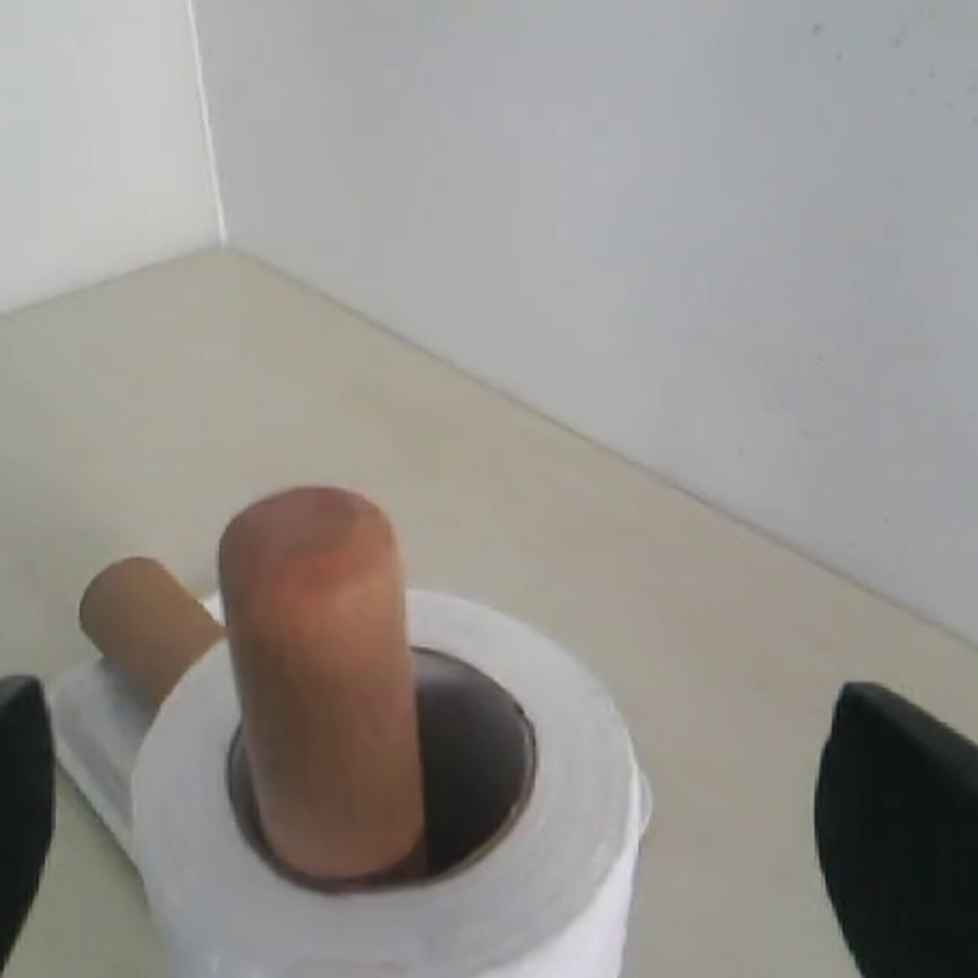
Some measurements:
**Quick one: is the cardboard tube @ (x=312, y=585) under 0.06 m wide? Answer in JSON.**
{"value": true}

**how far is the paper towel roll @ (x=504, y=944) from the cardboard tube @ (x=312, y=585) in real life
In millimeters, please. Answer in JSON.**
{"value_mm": 56}

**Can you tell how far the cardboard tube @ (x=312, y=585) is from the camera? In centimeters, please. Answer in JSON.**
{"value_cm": 13.1}

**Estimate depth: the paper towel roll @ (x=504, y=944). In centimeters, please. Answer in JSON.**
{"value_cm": 14.2}

